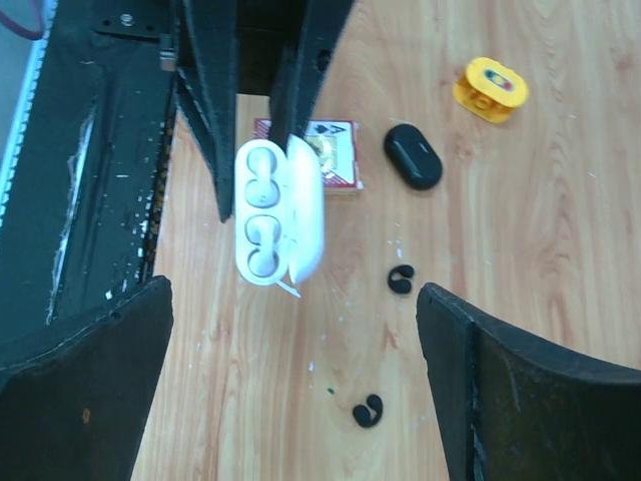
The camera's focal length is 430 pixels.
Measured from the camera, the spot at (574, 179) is 42.8 centimetres away.
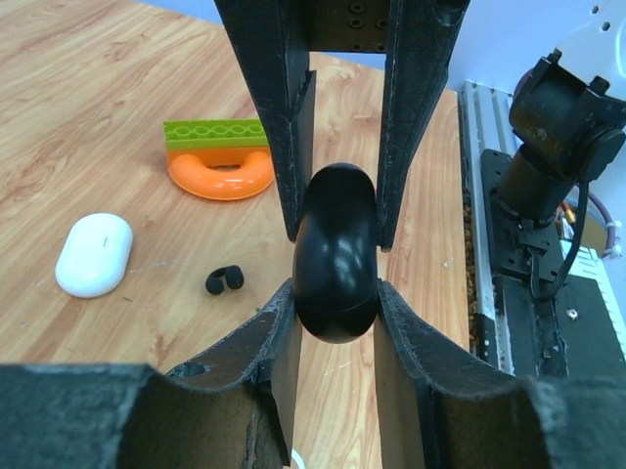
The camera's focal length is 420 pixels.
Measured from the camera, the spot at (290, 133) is 12.9 centimetres away.
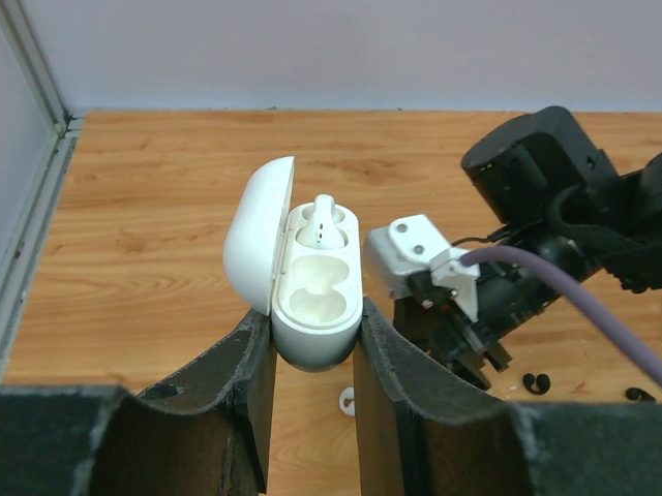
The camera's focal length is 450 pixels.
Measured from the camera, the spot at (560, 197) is 27.6 centimetres away.
